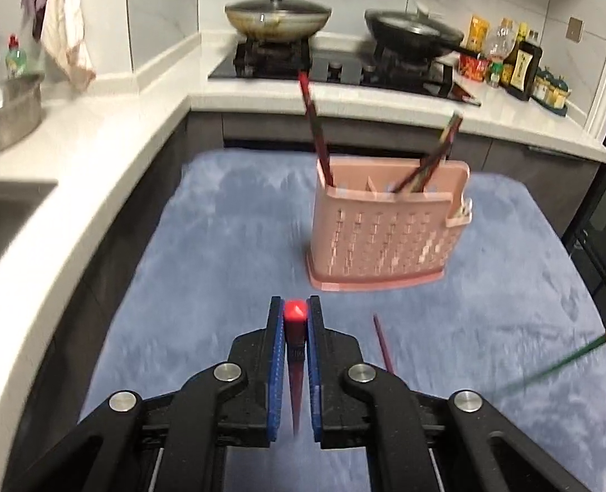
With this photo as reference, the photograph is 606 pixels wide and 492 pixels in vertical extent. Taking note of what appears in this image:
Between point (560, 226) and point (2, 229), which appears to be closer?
point (2, 229)

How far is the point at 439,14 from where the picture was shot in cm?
101.5

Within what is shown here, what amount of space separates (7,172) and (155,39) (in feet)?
1.790

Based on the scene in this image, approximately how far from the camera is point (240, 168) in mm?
595

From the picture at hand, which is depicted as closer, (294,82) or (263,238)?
(263,238)

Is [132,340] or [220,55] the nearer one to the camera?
[132,340]

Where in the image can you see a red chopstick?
[295,344]

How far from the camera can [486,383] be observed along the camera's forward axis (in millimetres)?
335

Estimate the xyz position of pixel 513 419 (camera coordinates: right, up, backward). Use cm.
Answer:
(23.7, -20.2, -29.8)

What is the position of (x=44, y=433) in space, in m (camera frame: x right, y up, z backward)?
(-0.288, -0.223, -0.262)

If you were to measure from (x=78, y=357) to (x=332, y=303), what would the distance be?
13.64 inches

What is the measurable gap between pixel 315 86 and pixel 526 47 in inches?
31.62

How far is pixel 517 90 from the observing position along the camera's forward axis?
96.2cm

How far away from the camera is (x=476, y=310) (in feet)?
1.340

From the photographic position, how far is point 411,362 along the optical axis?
35.6 centimetres

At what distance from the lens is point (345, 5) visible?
1.032m

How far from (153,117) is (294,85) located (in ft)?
1.181

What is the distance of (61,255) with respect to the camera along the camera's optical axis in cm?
33.7
